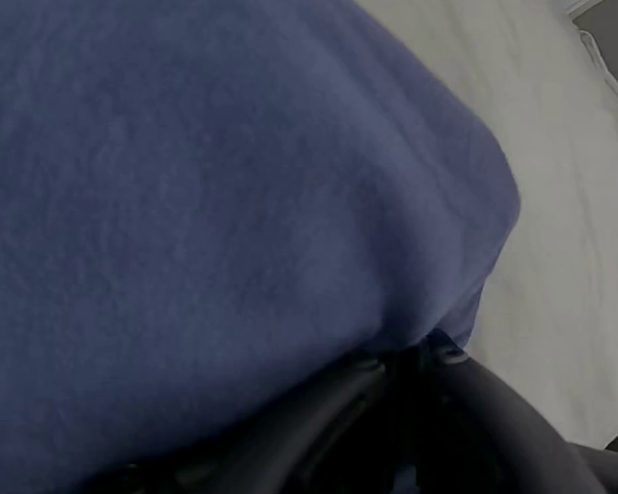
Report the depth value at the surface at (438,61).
Approximately 19.9 centimeters
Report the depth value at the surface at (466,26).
Approximately 25.3 centimeters
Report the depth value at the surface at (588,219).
Approximately 29.3 centimeters
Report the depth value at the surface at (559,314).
Approximately 20.0 centimeters
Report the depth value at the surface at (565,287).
Approximately 21.6 centimeters
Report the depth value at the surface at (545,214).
Approximately 22.8 centimeters
